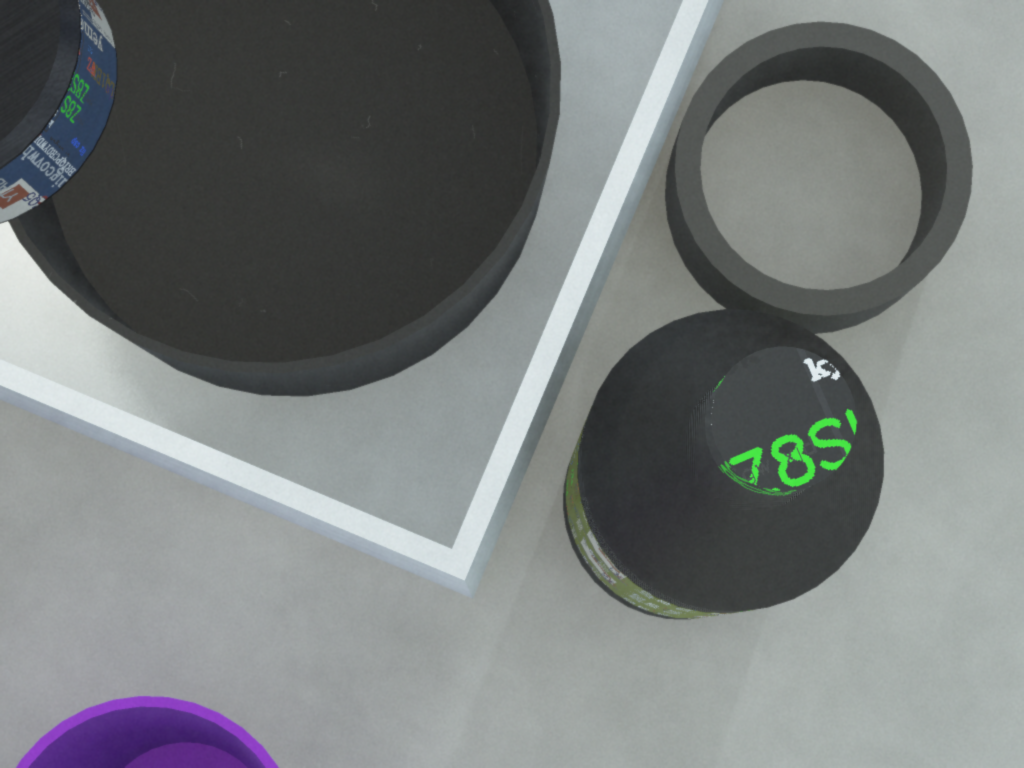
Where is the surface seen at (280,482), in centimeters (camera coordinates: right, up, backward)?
(-5.5, -2.3, -61.3)

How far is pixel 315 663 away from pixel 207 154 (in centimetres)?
16.8

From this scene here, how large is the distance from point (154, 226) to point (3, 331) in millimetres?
59

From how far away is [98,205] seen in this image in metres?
0.835

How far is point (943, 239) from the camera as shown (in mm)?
794

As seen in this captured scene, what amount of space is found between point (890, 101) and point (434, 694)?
24.0 cm

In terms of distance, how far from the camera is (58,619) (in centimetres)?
82.8

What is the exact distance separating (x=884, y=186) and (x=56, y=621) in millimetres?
303

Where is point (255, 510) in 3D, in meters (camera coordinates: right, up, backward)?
(-0.083, -0.041, -0.832)

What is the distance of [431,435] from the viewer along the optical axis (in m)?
0.832

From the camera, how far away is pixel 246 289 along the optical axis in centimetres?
83.2

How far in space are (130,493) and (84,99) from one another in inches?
6.67

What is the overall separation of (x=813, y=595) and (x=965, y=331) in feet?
0.326

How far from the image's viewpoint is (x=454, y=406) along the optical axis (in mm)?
833

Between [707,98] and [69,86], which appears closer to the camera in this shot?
[69,86]

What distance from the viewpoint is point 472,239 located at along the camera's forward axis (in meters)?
0.835

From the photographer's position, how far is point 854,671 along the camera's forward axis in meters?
0.828

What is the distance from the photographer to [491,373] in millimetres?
834

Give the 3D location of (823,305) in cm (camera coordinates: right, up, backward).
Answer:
(9.5, 2.4, -79.2)

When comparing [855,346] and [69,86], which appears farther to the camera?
[855,346]
